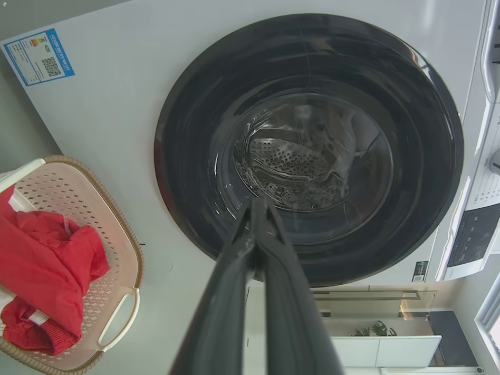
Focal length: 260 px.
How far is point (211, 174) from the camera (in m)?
0.460
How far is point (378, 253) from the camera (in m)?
0.480
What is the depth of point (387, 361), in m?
2.735
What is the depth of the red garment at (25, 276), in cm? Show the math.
Actual size ≈ 17.9 cm
Opposite edges: (3, 320), (58, 214)
Apparent size = sqrt((58 - 3)^2 + (320 - 214)^2) = 119 px
Depth = focal length * actual size / apparent size = 260 * 17.9 / 119 = 39.1 cm
